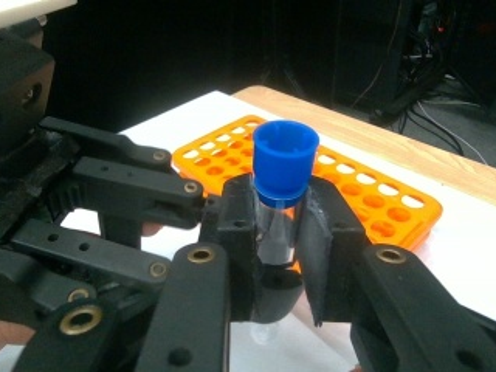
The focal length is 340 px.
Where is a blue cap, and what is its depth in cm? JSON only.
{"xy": [285, 138], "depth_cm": 8.0}
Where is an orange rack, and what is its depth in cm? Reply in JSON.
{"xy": [397, 213], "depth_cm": 27.3}
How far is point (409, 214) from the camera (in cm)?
26.7
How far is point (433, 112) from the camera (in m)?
1.727
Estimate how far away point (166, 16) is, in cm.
116.0
